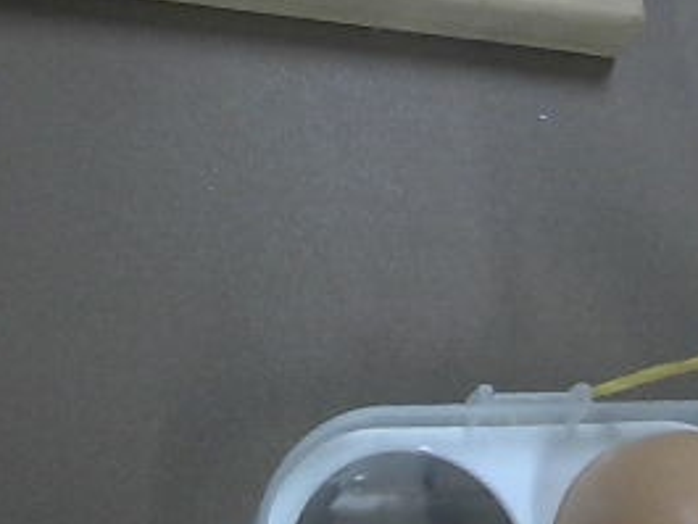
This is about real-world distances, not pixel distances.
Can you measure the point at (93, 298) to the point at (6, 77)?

51 mm

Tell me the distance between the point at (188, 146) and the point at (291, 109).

25 mm

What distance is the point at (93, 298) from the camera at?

240 mm

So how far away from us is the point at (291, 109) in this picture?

268 mm

